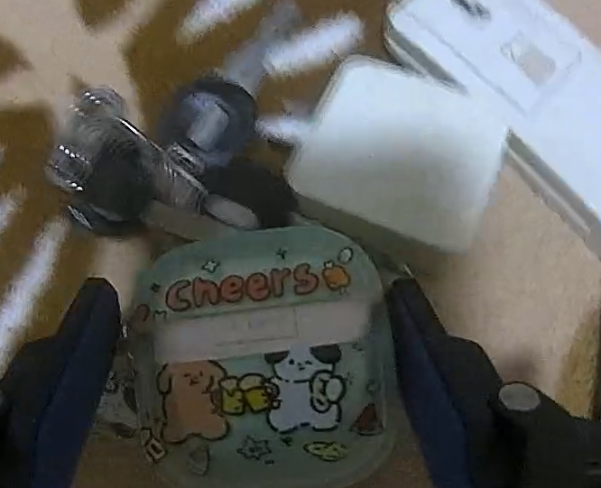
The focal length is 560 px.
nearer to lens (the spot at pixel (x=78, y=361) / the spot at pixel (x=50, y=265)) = spot at pixel (x=78, y=361)
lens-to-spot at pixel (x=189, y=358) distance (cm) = 10.1
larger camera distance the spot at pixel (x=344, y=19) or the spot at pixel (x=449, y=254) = spot at pixel (x=344, y=19)
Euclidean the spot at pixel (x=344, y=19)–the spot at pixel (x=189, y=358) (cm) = 12.6
